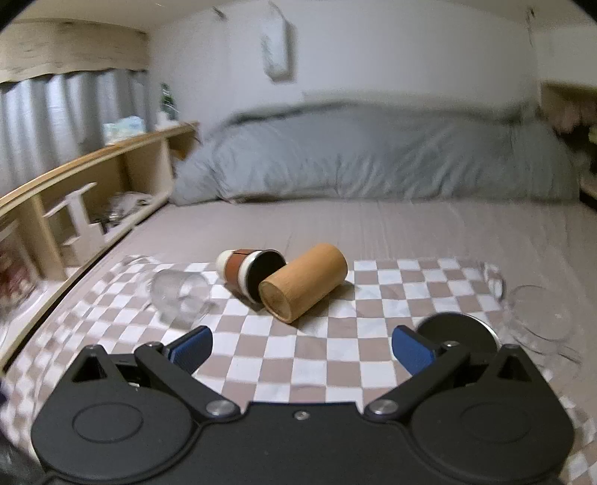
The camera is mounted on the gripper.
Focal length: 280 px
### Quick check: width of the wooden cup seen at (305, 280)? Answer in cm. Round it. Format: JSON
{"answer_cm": 7}

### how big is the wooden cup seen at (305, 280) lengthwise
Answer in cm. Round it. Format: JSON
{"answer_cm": 13}

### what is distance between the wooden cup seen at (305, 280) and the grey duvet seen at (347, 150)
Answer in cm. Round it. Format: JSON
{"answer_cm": 78}

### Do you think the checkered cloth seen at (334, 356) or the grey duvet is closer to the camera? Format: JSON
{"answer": "checkered cloth"}

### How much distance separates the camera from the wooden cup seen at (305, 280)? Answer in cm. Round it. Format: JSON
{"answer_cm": 36}

